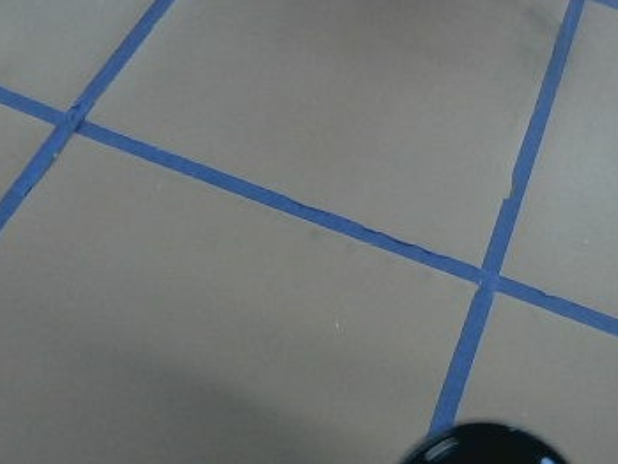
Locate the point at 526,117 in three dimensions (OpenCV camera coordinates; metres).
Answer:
(0.130, -0.069, 0.482)

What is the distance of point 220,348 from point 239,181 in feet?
0.320

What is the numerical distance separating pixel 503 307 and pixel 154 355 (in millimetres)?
173

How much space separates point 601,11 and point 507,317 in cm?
25.1

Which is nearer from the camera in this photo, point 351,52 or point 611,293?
point 611,293

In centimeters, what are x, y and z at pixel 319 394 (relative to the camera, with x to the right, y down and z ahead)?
(0.5, 7.5, 38.2)

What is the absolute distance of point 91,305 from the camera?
40.2 cm

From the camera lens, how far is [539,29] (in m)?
0.524

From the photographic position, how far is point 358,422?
0.376 metres

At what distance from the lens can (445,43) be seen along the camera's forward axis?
1.677 ft

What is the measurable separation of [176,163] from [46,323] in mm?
108

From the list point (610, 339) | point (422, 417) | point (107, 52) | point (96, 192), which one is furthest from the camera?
point (107, 52)

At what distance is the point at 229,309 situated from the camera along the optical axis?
1.327ft

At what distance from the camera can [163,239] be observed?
1.390ft

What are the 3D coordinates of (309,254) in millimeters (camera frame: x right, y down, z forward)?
(0, 11, 423)

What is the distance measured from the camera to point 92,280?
409 millimetres

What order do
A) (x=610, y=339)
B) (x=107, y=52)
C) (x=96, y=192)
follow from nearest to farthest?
(x=610, y=339) < (x=96, y=192) < (x=107, y=52)

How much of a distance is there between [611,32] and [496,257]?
203 mm

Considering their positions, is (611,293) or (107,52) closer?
(611,293)

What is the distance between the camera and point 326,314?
40.5 centimetres

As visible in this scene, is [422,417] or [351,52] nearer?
[422,417]

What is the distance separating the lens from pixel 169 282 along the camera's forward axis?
41.1cm

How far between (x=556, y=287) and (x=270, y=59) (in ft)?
0.707
